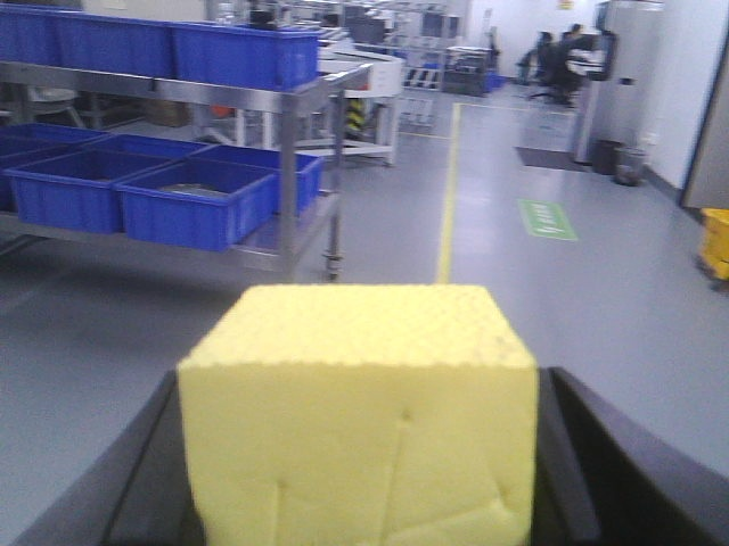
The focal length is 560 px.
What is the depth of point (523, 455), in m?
0.079
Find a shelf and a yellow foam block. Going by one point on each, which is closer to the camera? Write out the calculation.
Shelf: pixel (285, 159), depth ≈ 170.2 cm
Yellow foam block: pixel (359, 422), depth ≈ 7.6 cm
Depths: 7.6 < 170.2
Answer: yellow foam block
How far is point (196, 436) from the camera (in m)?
0.077
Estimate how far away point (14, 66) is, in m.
1.702
